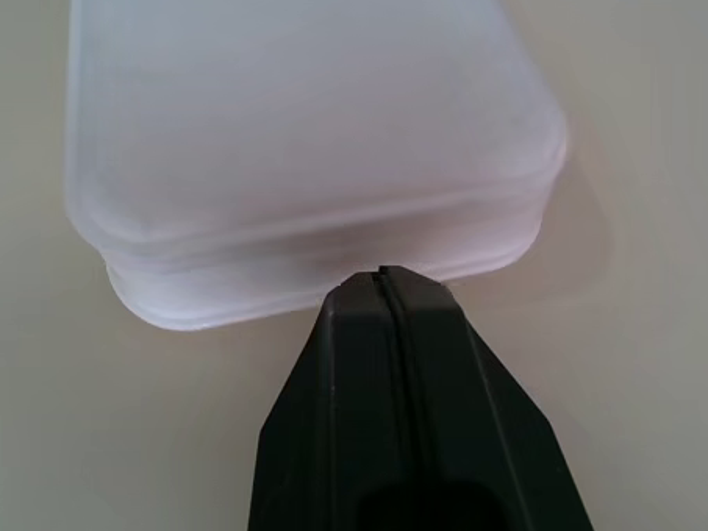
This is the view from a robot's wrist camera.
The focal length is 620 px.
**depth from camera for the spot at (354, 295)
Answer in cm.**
7.7 centimetres

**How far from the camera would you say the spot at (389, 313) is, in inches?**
2.9 inches

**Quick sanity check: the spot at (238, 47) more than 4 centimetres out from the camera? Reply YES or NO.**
YES

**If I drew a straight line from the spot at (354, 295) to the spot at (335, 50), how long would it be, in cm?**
4.8 centimetres

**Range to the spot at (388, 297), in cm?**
7.8 centimetres

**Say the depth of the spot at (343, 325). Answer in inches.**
2.8 inches

